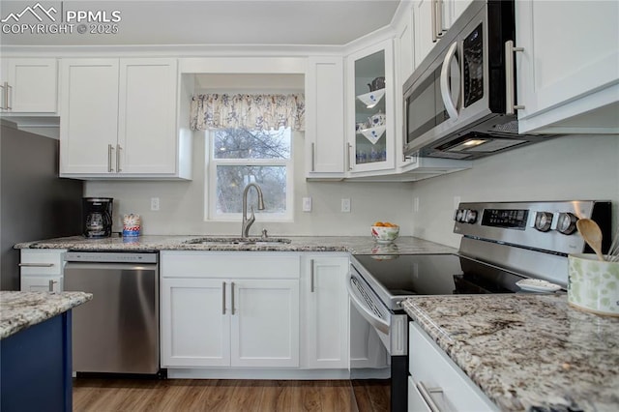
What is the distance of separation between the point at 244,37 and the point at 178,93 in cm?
62

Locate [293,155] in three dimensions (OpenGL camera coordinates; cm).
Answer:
(-13, 43, -249)

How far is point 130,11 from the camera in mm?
1798

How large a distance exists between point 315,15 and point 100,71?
5.28 ft

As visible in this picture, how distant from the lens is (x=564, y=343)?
0.53 m

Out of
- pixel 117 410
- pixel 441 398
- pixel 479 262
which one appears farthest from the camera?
pixel 117 410

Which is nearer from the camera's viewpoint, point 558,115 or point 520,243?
point 558,115

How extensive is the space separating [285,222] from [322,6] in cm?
152

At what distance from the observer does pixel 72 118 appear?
216cm

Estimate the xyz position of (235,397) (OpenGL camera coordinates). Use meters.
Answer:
(-0.44, -1.14, -1.77)

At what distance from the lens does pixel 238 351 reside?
187 cm

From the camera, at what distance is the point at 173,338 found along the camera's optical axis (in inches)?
73.5

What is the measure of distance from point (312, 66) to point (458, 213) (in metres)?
1.42

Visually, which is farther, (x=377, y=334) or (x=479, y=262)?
(x=479, y=262)

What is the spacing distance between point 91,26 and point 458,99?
2323 millimetres

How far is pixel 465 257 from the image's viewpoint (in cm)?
145

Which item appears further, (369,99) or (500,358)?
(369,99)

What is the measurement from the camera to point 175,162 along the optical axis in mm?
2160

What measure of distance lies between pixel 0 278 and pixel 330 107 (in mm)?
2339

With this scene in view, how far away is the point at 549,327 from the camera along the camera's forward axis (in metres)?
0.60

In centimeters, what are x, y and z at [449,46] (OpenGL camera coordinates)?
(49, 56, -104)

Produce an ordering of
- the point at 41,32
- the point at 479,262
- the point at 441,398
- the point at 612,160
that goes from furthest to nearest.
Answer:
the point at 41,32 > the point at 479,262 > the point at 612,160 > the point at 441,398

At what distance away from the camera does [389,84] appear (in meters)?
1.91
